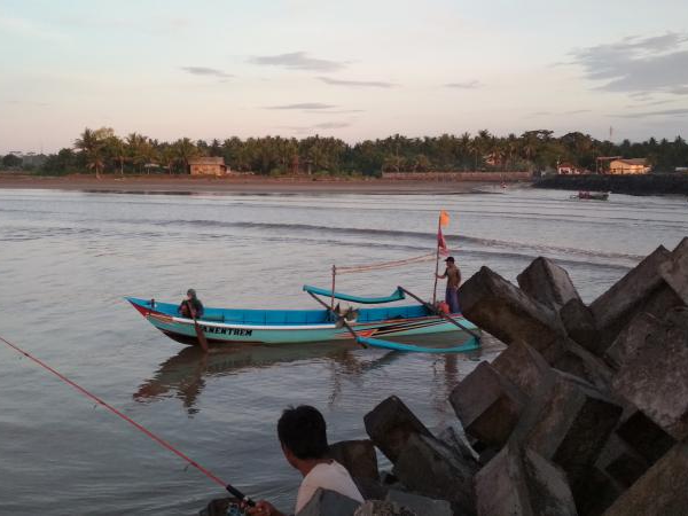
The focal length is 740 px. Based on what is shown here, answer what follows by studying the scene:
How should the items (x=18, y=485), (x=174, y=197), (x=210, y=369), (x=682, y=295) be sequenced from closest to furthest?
(x=682, y=295), (x=18, y=485), (x=210, y=369), (x=174, y=197)

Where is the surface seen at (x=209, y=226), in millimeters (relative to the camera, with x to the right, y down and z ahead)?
(-8016, -1874, 43947)

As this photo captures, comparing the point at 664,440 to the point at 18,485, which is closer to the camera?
the point at 664,440

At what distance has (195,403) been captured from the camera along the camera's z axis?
11271mm

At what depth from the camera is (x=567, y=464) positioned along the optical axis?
168 inches

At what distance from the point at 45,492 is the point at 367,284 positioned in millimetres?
15665

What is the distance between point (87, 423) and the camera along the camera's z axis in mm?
10099

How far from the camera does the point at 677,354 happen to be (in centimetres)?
363

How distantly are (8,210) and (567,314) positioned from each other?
55316 mm

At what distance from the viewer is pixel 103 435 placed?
31.6 ft

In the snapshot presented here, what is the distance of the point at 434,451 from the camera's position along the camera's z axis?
4.90 m

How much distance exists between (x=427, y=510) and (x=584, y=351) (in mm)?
2906

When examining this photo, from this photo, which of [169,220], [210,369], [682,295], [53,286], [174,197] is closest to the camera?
[682,295]

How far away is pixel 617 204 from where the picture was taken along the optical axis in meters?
71.4

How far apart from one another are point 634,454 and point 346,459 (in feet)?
6.45

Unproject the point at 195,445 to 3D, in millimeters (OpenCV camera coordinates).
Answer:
(-1847, 2333, 9188)

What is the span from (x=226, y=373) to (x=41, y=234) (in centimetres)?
2712

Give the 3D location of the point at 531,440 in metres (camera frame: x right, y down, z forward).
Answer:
(1.13, 1.10, 4.41)

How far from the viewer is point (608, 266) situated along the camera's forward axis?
27643 mm

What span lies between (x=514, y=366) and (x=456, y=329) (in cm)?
1157

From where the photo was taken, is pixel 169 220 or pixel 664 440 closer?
pixel 664 440

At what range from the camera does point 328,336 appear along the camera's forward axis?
15505mm

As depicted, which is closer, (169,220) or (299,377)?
(299,377)
